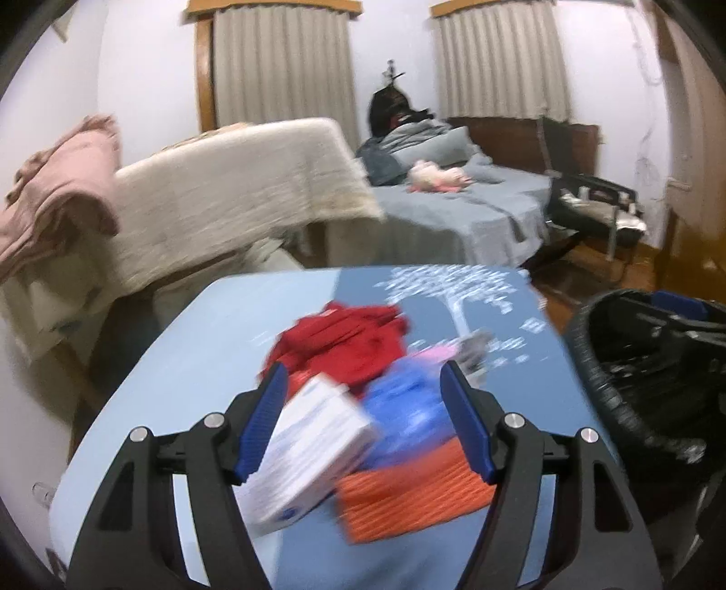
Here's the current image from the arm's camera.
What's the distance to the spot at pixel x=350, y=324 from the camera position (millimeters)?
Depth: 255 millimeters.

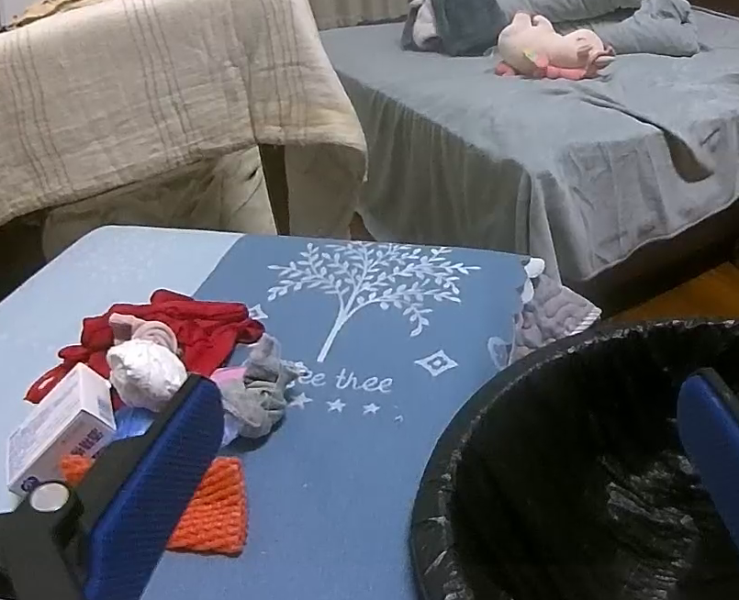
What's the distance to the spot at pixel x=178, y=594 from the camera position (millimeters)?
Depth: 297 millimeters.

